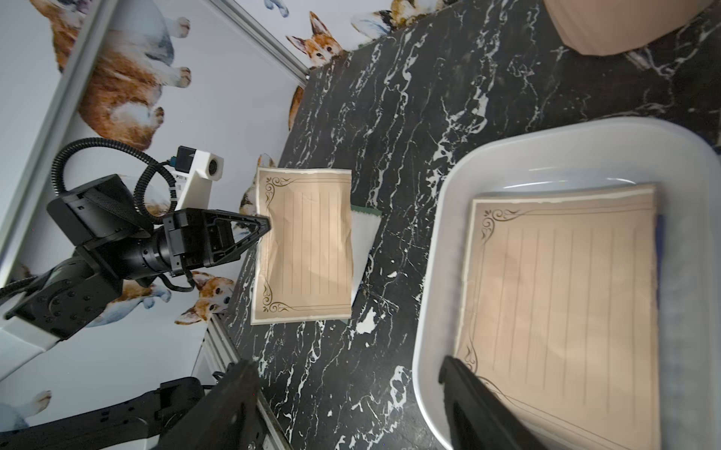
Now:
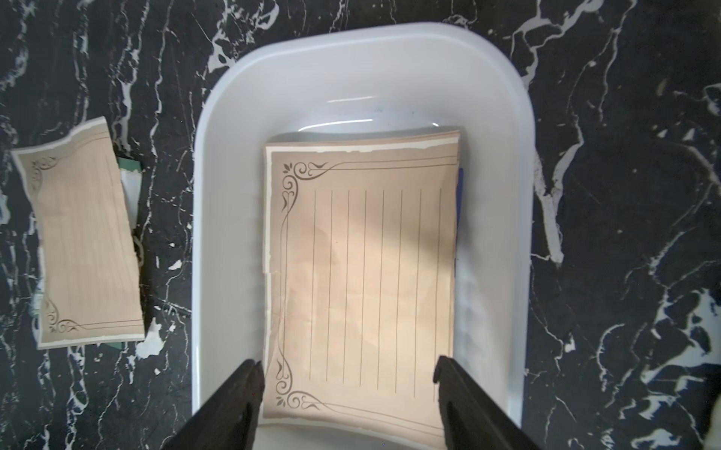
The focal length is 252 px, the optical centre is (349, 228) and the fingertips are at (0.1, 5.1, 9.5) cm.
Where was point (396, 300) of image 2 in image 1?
[585, 319]
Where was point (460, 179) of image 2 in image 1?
[660, 223]
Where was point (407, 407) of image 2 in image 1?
[599, 422]
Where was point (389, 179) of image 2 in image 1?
[579, 221]
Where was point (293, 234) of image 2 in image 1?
[488, 257]
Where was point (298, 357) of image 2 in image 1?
[484, 349]
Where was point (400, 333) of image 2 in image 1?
[590, 349]
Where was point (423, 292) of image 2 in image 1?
[617, 314]
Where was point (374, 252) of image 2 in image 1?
[562, 277]
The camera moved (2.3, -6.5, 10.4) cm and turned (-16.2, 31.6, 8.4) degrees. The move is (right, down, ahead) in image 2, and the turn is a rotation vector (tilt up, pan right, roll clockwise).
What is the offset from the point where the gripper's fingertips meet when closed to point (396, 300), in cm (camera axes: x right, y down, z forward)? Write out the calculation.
Match in image 1: (585, 319)
Lens distortion: small
Corrected for the turn = (585, 319) rotated by (16.2, -31.6, -8.4) degrees = (399, 213)
Parallax in y = 213 - 300 = -87 px
Pixels from centre = 213 - 228 = -15 px
Depth = (focal length * move down - pixels from centre * move ahead) / parallax = (252 * (-6.5) - (-15) * 10.4) / (-87) = (-1638 - (-156)) / (-87) = -1482 / (-87) = 17.0 cm
Right of the camera ≈ 3.1 cm
Down from the camera ≈ 4.6 cm
From the fingertips = (right, down, depth) - fingertips = (3.1, 4.6, 17.0) - (0.1, 5.1, 9.5) = (3.0, -0.5, 7.5) cm
Between the fingers? no
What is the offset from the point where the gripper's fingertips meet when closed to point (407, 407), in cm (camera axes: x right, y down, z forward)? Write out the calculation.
Match in image 1: (599, 422)
Lens distortion: small
Corrected for the turn = (599, 422) rotated by (16.2, -31.6, -8.4) degrees = (406, 277)
Parallax in y = 277 - 407 = -130 px
Pixels from centre = 277 - 228 = 49 px
Depth = (focal length * move down - pixels from centre * move ahead) / parallax = (252 * (-6.5) - 49 * 10.4) / (-130) = (-1638 - 509.6) / (-130) = -2147.6 / (-130) = 16.5 cm
Right of the camera ≈ 3.8 cm
Down from the camera ≈ 11.0 cm
From the fingertips = (right, down, depth) - fingertips = (3.8, 11.0, 16.5) - (0.1, 5.1, 9.5) = (3.7, 5.9, 7.0) cm
Between the fingers? no
